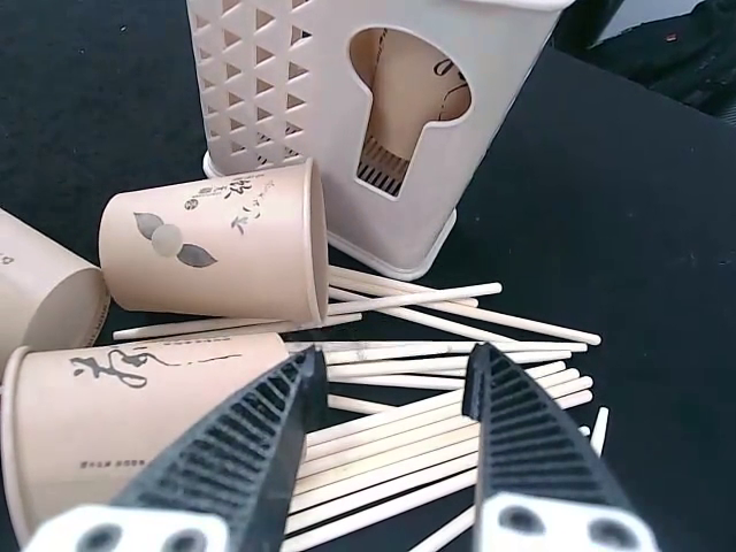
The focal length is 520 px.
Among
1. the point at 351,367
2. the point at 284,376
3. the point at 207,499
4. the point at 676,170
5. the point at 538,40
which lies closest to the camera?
the point at 207,499

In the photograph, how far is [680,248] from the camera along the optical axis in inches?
11.92

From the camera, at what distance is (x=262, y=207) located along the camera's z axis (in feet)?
0.632

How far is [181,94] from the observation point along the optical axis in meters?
0.300

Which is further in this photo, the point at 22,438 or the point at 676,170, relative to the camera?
the point at 676,170

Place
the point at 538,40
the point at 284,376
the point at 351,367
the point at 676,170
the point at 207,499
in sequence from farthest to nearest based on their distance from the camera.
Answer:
the point at 676,170, the point at 351,367, the point at 538,40, the point at 284,376, the point at 207,499

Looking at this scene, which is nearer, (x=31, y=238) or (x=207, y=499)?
(x=207, y=499)

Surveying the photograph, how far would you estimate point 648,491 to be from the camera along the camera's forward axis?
0.230m

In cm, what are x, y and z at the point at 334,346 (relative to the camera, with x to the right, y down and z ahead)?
(-1.2, 3.5, 23.7)

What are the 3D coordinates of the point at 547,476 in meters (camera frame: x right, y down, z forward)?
(0.030, 0.033, 0.085)

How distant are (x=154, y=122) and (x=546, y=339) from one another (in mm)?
238

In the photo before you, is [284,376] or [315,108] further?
[315,108]

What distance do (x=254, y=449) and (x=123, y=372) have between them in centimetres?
8.9

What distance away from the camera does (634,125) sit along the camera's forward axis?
352mm

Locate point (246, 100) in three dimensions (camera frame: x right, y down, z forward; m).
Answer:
(-0.050, -0.074, 0.228)

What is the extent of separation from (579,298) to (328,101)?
16.6cm

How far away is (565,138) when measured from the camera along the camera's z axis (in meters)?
0.336

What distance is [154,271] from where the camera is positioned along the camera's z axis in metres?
0.199

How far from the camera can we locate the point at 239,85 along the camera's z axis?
22.4 cm

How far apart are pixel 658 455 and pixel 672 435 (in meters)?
0.014

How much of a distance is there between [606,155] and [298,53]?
226 millimetres

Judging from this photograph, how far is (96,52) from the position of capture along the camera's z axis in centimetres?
30.6
